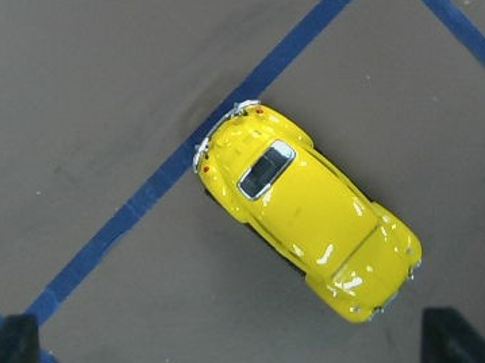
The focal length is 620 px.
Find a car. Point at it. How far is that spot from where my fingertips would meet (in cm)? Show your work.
Where the fingertips would meet: at (227, 328), depth ≈ 16.0 cm
Car: at (256, 162), depth ≈ 24.9 cm
Forward = object depth − fingertip depth = 24.9 − 16.0 = 8.9 cm
Right of the fingertips ≈ 1.7 cm
Down from the fingertips ≈ -3.3 cm
Straight-line distance = √(forward² + right² + down²) = √(8.9² + 1.7² + (-3.3)²) = 9.6 cm
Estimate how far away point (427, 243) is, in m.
0.289
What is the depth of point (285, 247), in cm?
25.3
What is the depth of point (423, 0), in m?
0.279
